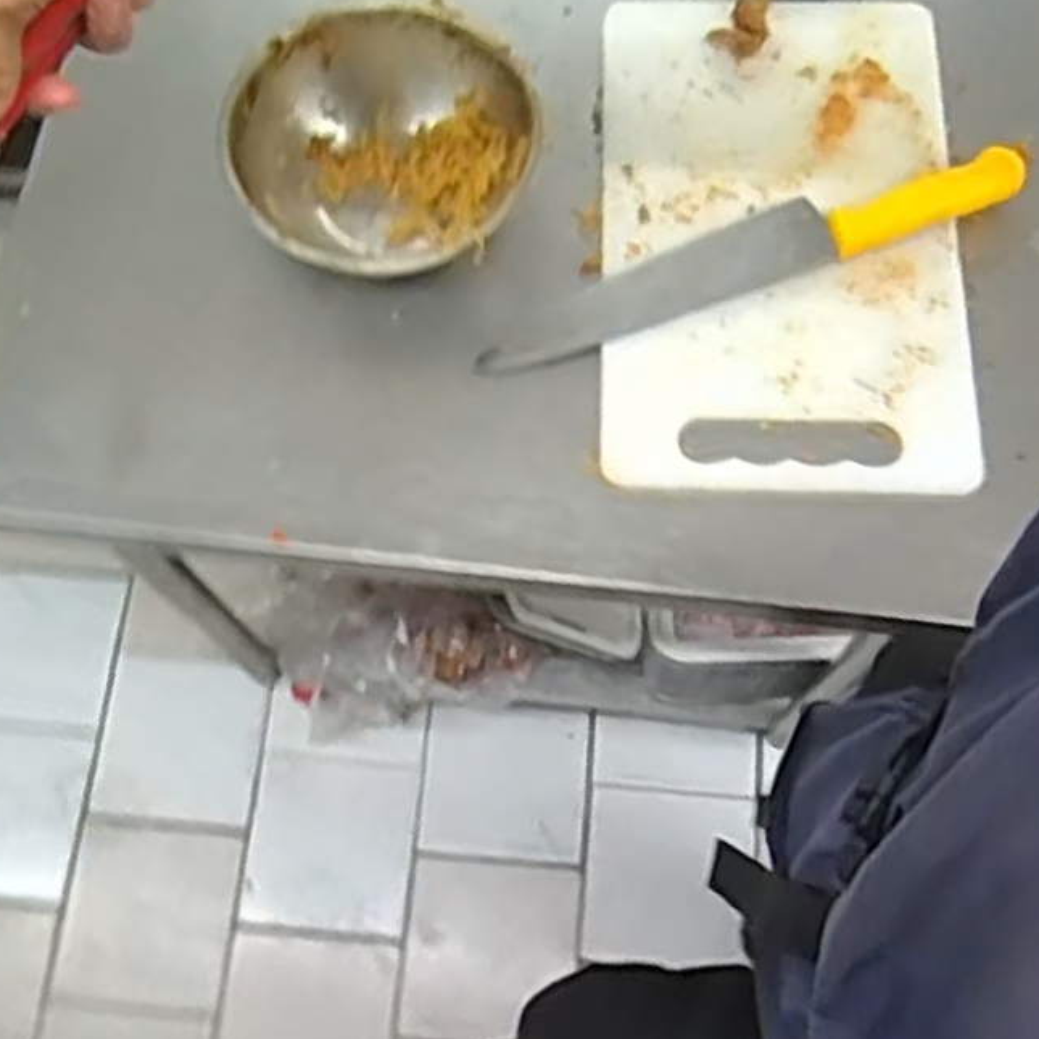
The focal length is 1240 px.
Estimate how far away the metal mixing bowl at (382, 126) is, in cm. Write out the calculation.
Edges: (224, 136), (539, 136)
Actual size parallel to the image plane ≈ 20.5 cm
Size in pixels = 539 − 224 = 315 px
Distance from the camera = focal length × actual size ÷ size in pixels = 1240 × 20.5 ÷ 315 = 80.7 cm
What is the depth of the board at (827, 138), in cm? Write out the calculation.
Edges: (790, 1), (790, 492)
Actual size parallel to the image plane ≈ 32.1 cm
Size in pixels = 492 − 1 = 491 px
Distance from the camera = focal length × actual size ÷ size in pixels = 1240 × 32.1 ÷ 491 = 81.1 cm
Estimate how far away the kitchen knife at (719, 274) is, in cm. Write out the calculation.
Edges: (476, 359), (1025, 164)
Actual size parallel to the image plane ≈ 37.5 cm
Size in pixels = √((1025 − 476)² + (359 − 164)²) = 583 px
Distance from the camera = focal length × actual size ÷ size in pixels = 1240 × 37.5 ÷ 583 = 79.8 cm
